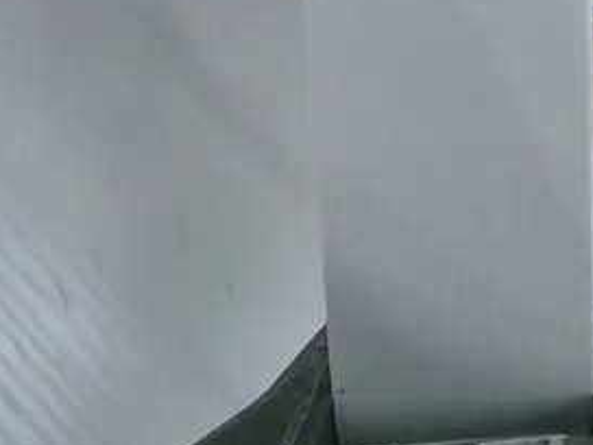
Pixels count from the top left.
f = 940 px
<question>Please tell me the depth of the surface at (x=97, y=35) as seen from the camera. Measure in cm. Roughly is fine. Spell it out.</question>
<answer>Twenty centimetres</answer>
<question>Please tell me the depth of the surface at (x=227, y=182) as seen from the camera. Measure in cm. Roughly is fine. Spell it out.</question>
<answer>Twenty-one centimetres</answer>
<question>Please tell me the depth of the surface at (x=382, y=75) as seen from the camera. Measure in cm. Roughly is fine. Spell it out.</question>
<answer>Nine centimetres</answer>
